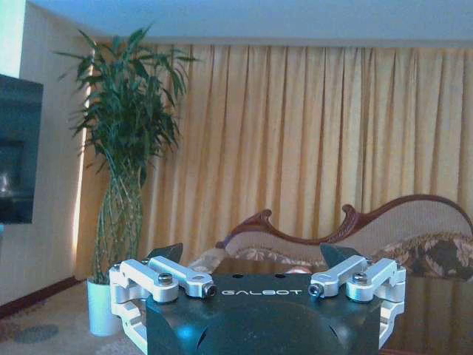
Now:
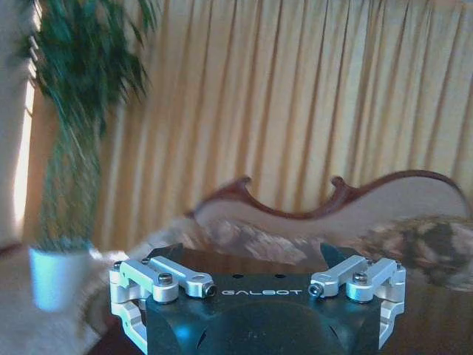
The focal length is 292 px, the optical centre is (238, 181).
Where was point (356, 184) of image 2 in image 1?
[367, 211]
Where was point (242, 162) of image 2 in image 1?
[262, 198]
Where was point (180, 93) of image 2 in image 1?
[205, 142]
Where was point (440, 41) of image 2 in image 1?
[428, 81]
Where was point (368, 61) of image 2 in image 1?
[366, 102]
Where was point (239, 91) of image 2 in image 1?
[256, 136]
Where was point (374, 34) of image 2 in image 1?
[369, 80]
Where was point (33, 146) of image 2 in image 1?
[82, 195]
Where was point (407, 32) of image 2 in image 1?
[398, 76]
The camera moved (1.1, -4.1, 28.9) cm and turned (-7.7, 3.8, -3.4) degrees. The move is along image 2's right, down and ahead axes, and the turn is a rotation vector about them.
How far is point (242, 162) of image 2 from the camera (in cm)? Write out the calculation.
Match in image 1: (262, 198)
Lens distortion: small
Corrected for the turn = (262, 198) rotated by (7.7, -3.8, 3.4) degrees = (243, 160)
Shift in y = 160 - 162 = -2 px, too small to triangulate
Depth ~ 230.0 cm
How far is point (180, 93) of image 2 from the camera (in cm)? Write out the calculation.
Match in image 1: (205, 142)
Lens distortion: small
Corrected for the turn = (205, 142) rotated by (7.7, -3.8, 3.4) degrees = (188, 98)
Shift in x = 188 - 180 = 8 px, too small to triangulate
Depth ~ 227.9 cm
